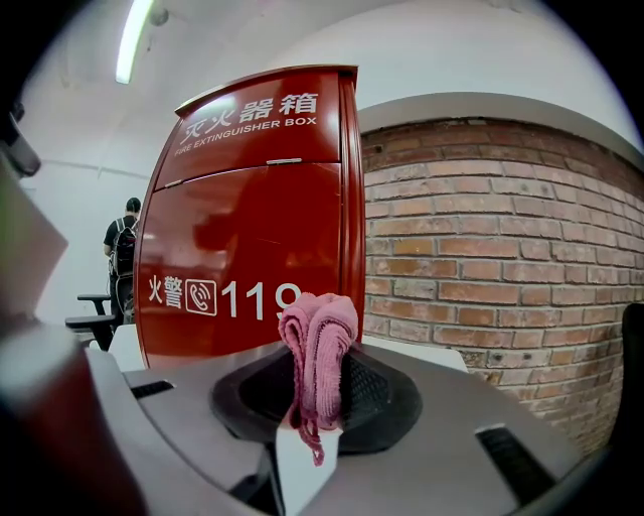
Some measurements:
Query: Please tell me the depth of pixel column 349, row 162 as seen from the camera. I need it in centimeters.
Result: About 13.4 cm.
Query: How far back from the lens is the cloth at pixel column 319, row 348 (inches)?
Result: About 3.4 in.
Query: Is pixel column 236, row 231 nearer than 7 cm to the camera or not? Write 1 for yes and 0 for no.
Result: 0
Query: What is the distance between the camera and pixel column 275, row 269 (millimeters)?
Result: About 132 mm.
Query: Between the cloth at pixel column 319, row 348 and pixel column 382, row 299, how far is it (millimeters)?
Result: About 386 mm.
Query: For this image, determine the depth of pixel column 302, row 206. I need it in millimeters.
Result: About 133 mm.
